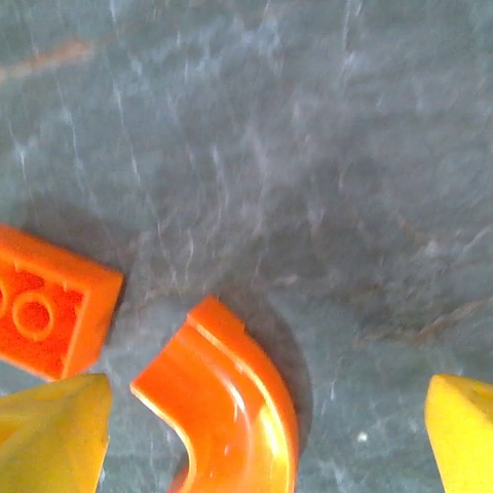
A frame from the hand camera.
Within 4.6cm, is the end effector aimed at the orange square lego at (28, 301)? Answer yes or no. no
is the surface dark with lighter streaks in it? Yes, it's dark grey with pale veins running through it.
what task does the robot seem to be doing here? It looks like the open gripper is lining up to pick up a plastic toy piece, though the photo alone doesn't confirm it.
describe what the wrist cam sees Two orange plastic toy pieces sit on a dark grey, stone-like surface with pale veins. One is a curved channel piece at the bottom, and the other is a blocky brick cut off by the left edge. Yellow gripper fingertips show in the two lower corners.
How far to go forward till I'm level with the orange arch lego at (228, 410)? 1.8cm
